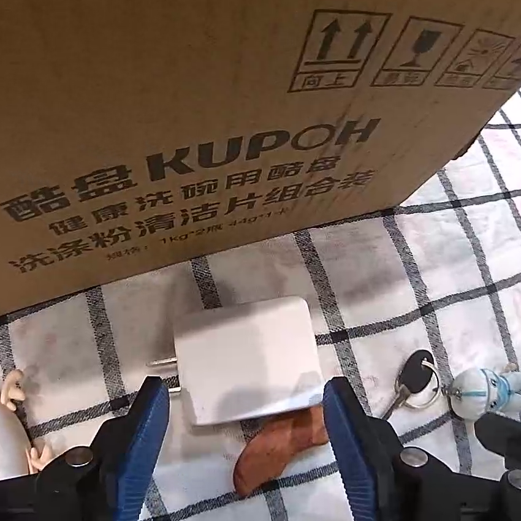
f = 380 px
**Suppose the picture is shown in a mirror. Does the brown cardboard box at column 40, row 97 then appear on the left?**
No

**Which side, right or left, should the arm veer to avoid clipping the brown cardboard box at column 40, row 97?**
Right

